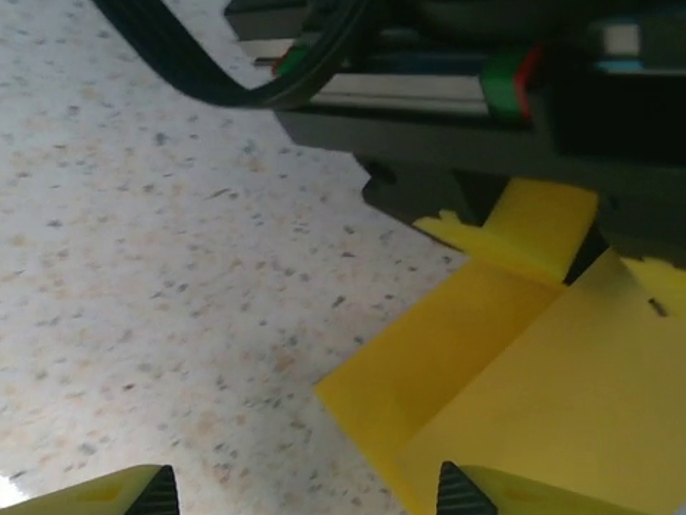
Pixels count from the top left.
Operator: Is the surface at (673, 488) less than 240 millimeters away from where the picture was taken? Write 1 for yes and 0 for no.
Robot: 1
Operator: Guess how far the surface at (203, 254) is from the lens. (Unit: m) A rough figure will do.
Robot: 0.16 meters.
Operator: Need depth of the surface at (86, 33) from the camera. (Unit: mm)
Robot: 172 millimeters.
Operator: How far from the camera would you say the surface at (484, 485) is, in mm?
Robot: 80 millimeters.
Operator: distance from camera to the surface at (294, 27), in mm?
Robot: 87 millimeters.
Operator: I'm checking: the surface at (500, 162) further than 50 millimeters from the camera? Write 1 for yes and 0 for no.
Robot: 1
